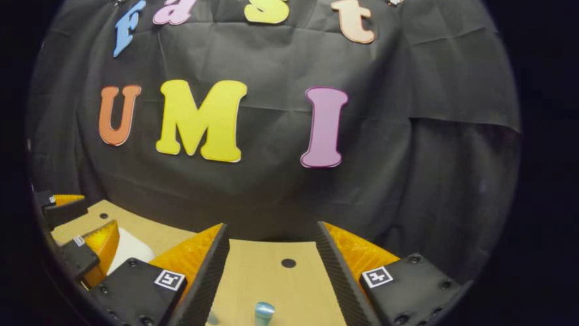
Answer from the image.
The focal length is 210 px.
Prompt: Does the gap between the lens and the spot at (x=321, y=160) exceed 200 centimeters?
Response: no

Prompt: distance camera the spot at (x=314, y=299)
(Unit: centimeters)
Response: 53.1 centimeters

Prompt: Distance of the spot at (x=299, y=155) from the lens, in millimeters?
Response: 758 millimeters

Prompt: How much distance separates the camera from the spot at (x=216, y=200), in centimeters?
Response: 76.3 centimeters

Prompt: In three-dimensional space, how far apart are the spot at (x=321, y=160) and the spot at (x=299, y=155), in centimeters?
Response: 8.8 centimeters

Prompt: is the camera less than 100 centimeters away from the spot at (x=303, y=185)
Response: yes

